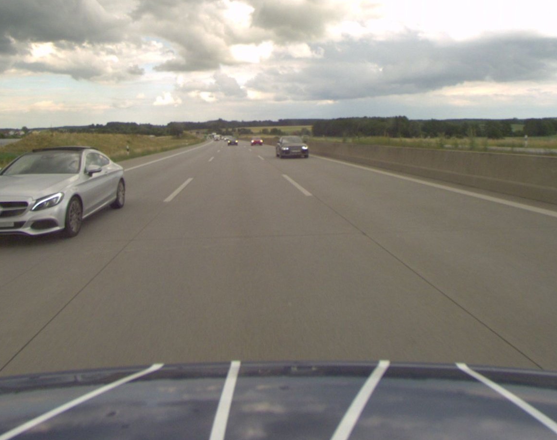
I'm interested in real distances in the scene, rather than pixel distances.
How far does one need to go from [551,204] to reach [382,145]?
12382mm

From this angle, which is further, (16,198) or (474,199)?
(474,199)

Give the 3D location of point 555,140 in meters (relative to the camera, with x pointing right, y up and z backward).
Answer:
(24.71, 7.43, -41.63)

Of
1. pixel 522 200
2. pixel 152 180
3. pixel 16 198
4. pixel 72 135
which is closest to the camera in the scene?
pixel 16 198

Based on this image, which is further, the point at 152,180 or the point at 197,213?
the point at 152,180

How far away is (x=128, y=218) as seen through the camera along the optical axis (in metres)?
9.15

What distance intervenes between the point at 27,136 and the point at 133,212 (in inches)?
2683

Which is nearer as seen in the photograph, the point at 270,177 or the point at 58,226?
the point at 58,226

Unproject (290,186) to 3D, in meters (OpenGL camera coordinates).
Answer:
(0.32, 1.10, -14.01)

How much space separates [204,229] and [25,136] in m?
71.6

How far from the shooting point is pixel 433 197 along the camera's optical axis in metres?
11.3

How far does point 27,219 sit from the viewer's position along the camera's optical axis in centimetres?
613

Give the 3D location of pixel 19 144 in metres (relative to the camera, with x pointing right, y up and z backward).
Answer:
(-40.35, 11.41, -63.59)

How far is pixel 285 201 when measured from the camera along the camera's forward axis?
11.0m

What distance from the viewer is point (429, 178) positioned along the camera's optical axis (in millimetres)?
14708

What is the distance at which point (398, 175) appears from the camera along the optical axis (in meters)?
16.6

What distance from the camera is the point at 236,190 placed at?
1335 centimetres

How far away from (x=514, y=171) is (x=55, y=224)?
9.69m

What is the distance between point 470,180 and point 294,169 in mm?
9490

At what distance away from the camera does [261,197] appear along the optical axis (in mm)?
11727

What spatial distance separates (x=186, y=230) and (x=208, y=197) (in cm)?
409

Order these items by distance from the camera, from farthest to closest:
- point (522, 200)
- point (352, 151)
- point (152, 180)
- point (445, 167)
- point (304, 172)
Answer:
point (352, 151) > point (304, 172) > point (152, 180) > point (445, 167) > point (522, 200)

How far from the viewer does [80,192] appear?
716cm
